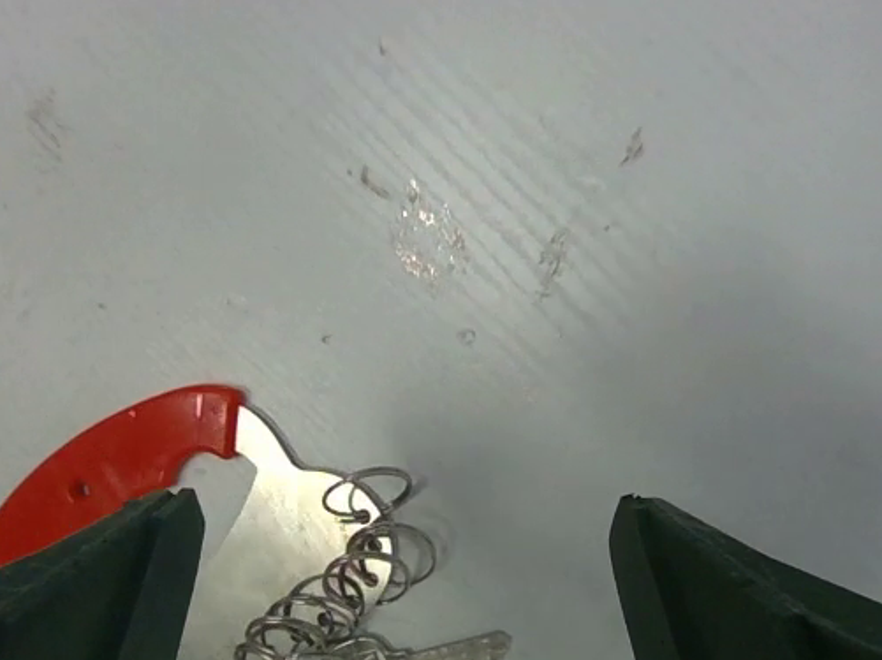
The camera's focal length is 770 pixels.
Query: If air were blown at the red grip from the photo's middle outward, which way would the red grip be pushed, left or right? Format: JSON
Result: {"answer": "left"}
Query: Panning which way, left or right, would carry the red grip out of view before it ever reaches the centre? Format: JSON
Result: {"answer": "right"}
